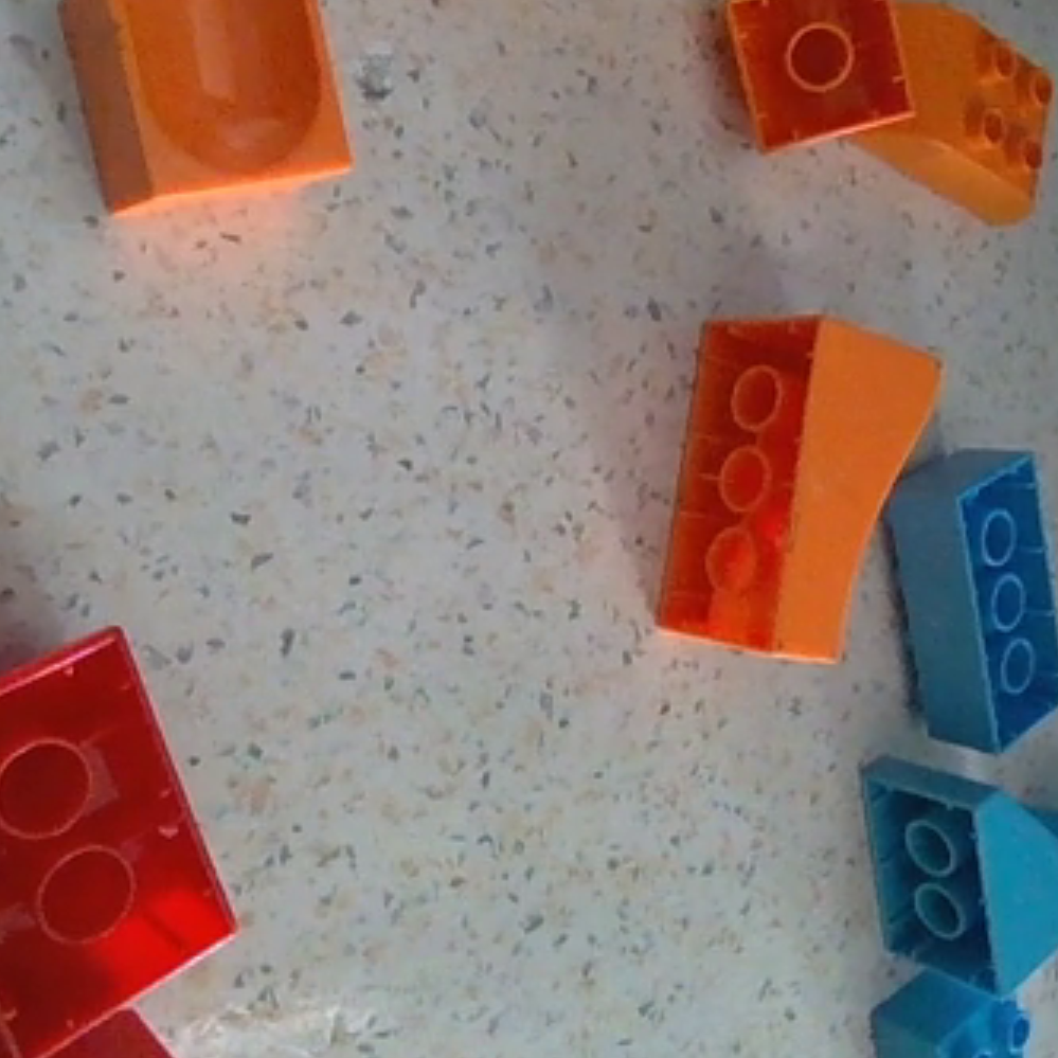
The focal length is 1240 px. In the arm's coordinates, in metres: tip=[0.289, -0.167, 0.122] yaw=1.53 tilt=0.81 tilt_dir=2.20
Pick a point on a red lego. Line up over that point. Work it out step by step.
Red lego: pixel (96, 897)
Where the gripper would land: (142, 680)
Error right in the picture ≈ -0.005 m
Error up in the picture ≈ -0.028 m
Picture right, in the arm's axes = (cos(yaw), sin(yaw)) = (cos(1.53), sin(1.53)) = (0.041, 0.999)
Picture up, in the arm's axes = (-sin(yaw), cos(yaw)) = (-0.999, 0.041)
Move = error right · picture right + error up · picture up = -0.005 · (0.041, 0.999) + (-0.028) · (-0.999, 0.041) = (0.028, -0.006) m
Goal = tip + move = (0.289, -0.167) + (0.028, -0.006) = (0.317, -0.173) m
Distance to move = √(0.028² + (-0.006)²) = 0.029 m
Lined up before moving (within 0.02 m)? 0.029 ≥ 0.02, so no
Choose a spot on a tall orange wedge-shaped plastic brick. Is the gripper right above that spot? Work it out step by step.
Tall orange wedge-shaped plastic brick: pixel (811, 408)
Where the gripper would land: (142, 680)
Error right in the picture ≈ 0.122 m
Error up in the picture ≈ 0.036 m
Picture right, in the arm's axes = (cos(yaw), sin(yaw)) = (cos(1.53), sin(1.53)) = (0.041, 0.999)
Picture up, in the arm's axes = (-sin(yaw), cos(yaw)) = (-0.999, 0.041)
Move = error right · picture right + error up · picture up = 0.122 · (0.041, 0.999) + 0.036 · (-0.999, 0.041) = (-0.031, 0.123) m
Goal = tip + move = (0.289, -0.167) + (-0.031, 0.123) = (0.258, -0.044) m
Distance to move = √((-0.031)² + 0.123²) = 0.127 m
Lined up (within 0.02 m)? 0.127 ≥ 0.02, so no
